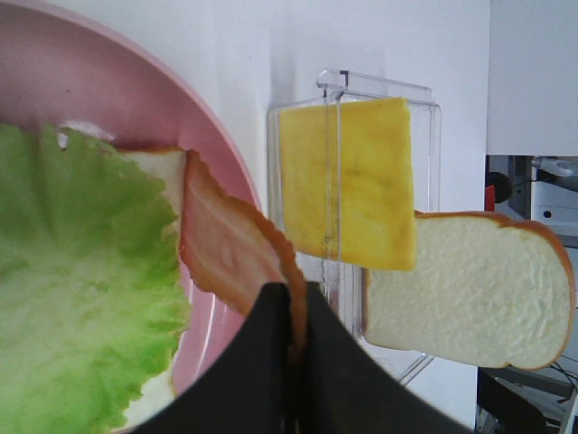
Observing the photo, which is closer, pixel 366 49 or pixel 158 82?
pixel 158 82

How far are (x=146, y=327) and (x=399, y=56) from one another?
0.297 metres

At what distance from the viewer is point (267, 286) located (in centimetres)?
11.4

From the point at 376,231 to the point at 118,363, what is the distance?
0.123 meters

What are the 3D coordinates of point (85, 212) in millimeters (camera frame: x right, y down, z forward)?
(-66, 5, 147)

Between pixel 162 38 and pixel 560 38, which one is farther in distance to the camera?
pixel 560 38

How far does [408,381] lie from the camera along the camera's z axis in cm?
31.1

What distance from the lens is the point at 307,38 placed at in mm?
276

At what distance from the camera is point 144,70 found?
0.163 meters

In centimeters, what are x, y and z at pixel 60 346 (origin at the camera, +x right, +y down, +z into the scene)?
(-7.4, 4.9, 14.7)

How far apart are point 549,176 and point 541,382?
111.7cm

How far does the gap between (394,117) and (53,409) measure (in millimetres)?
170

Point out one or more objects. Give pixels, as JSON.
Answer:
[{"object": "bacon strip", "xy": [226, 249]}]

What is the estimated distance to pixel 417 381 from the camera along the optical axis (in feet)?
1.468

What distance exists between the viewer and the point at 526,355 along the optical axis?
0.282 m

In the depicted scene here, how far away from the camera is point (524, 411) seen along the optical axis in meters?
1.947

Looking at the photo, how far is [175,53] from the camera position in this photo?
8.04 inches

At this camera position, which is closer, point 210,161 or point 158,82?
point 158,82
